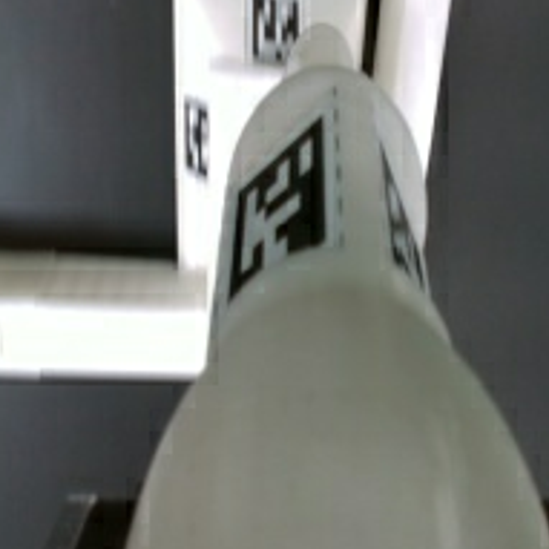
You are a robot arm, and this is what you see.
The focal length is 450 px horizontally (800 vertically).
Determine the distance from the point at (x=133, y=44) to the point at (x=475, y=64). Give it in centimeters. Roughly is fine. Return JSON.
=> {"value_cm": 17}
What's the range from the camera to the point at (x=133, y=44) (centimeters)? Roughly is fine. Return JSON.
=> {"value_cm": 21}
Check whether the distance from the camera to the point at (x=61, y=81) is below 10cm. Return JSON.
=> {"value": false}
